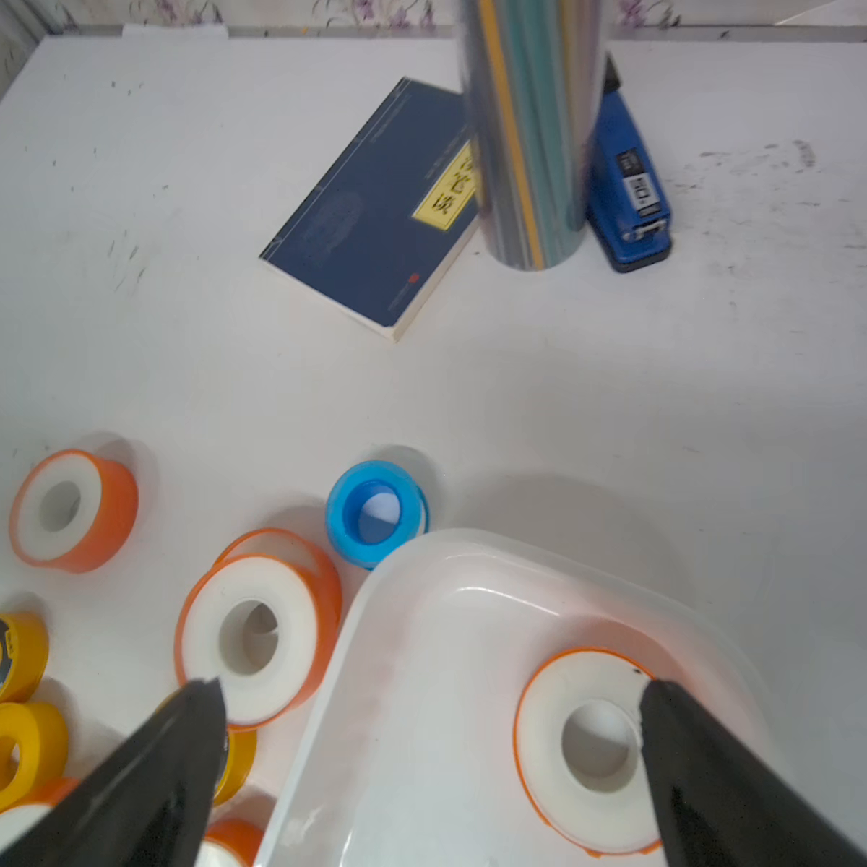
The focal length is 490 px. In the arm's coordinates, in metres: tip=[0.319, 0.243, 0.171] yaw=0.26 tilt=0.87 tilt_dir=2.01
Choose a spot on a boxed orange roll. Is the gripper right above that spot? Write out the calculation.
Boxed orange roll: at (551, 699)
Going straight down, the gripper lands at: (489, 669)
Error right in the picture ≈ 0.028 m
Error up in the picture ≈ -0.009 m
Picture right, in the arm's axes = (cos(yaw), sin(yaw)) = (cos(0.26), sin(0.26)) = (0.966, 0.257)
Picture up, in the arm's axes = (-sin(yaw), cos(yaw)) = (-0.257, 0.966)
Move = error right * picture right + error up * picture up = 0.028 * (0.966, 0.257) + (-0.009) * (-0.257, 0.966) = (0.029, -0.001) m
Target = tip + move = (0.319, 0.243) + (0.029, -0.001) = (0.348, 0.242) m
Length of the move = sqrt(0.029^2 + (-0.001)^2) = 0.029 m
Lined up (within 0.02 m)? 0.029 >= 0.02, so no
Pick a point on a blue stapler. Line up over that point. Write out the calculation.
Blue stapler: at (627, 196)
Going straight down, the gripper lands at: (489, 669)
Error right in the picture ≈ 0.091 m
Error up in the picture ≈ 0.230 m
Picture right, in the arm's axes = (cos(yaw), sin(yaw)) = (cos(0.26), sin(0.26)) = (0.966, 0.257)
Picture up, in the arm's axes = (-sin(yaw), cos(yaw)) = (-0.257, 0.966)
Move = error right * picture right + error up * picture up = 0.091 * (0.966, 0.257) + 0.230 * (-0.257, 0.966) = (0.029, 0.246) m
Target = tip + move = (0.319, 0.243) + (0.029, 0.246) = (0.348, 0.489) m
Length of the move = sqrt(0.029^2 + 0.246^2) = 0.248 m
Lined up before the move (within 0.02 m)? 0.248 >= 0.02, so no
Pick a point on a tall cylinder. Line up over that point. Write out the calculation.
Tall cylinder: at (537, 135)
Going straight down, the gripper lands at: (489, 669)
Error right in the picture ≈ 0.040 m
Error up in the picture ≈ 0.219 m
Picture right, in the arm's axes = (cos(yaw), sin(yaw)) = (cos(0.26), sin(0.26)) = (0.966, 0.257)
Picture up, in the arm's axes = (-sin(yaw), cos(yaw)) = (-0.257, 0.966)
Move = error right * picture right + error up * picture up = 0.040 * (0.966, 0.257) + 0.219 * (-0.257, 0.966) = (-0.018, 0.222) m
Target = tip + move = (0.319, 0.243) + (-0.018, 0.222) = (0.301, 0.465) m
Length of the move = sqrt((-0.018)^2 + 0.222^2) = 0.223 m
Lined up before the move (within 0.02 m)? 0.223 >= 0.02, so no
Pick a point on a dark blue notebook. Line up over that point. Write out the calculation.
Dark blue notebook: at (360, 218)
Going straight down, the gripper lands at: (489, 669)
Error right in the picture ≈ -0.078 m
Error up in the picture ≈ 0.273 m
Picture right, in the arm's axes = (cos(yaw), sin(yaw)) = (cos(0.26), sin(0.26)) = (0.966, 0.257)
Picture up, in the arm's axes = (-sin(yaw), cos(yaw)) = (-0.257, 0.966)
Move = error right * picture right + error up * picture up = -0.078 * (0.966, 0.257) + 0.273 * (-0.257, 0.966) = (-0.146, 0.244) m
Target = tip + move = (0.319, 0.243) + (-0.146, 0.244) = (0.173, 0.487) m
Length of the move = sqrt((-0.146)^2 + 0.244^2) = 0.284 m
Lined up before the move (within 0.02 m)? 0.284 >= 0.02, so no
